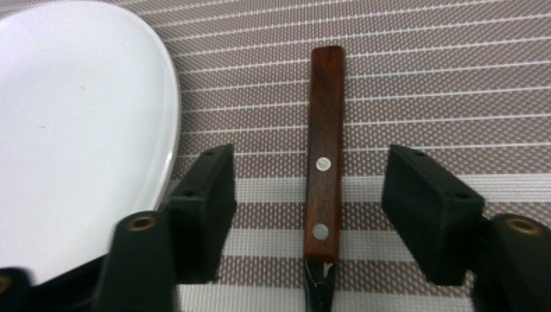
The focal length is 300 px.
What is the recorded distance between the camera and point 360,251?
115mm

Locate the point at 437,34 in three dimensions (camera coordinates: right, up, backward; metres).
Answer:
(0.077, 0.058, -0.142)

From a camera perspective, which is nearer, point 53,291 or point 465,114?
point 53,291

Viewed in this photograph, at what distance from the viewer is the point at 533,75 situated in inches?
4.92

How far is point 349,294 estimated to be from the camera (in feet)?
0.363

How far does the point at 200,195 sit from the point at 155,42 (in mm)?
118

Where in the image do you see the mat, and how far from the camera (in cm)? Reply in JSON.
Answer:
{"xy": [438, 92], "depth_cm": 13.1}

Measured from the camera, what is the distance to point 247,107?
0.150 metres

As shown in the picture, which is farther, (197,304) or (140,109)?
(140,109)

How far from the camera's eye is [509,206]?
10.9cm

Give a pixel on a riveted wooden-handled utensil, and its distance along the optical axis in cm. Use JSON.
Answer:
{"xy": [325, 176], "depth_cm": 12.2}

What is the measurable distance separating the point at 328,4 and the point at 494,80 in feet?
0.293

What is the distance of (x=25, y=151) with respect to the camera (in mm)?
168

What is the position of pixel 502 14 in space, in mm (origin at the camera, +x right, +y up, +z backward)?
(106, 66, -138)

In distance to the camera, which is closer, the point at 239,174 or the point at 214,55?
the point at 239,174

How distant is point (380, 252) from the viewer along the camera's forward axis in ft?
0.372

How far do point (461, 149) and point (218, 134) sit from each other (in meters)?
0.106

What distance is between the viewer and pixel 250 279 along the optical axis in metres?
0.120

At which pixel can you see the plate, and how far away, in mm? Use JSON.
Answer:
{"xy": [69, 127], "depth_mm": 167}

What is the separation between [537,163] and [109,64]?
0.212 m
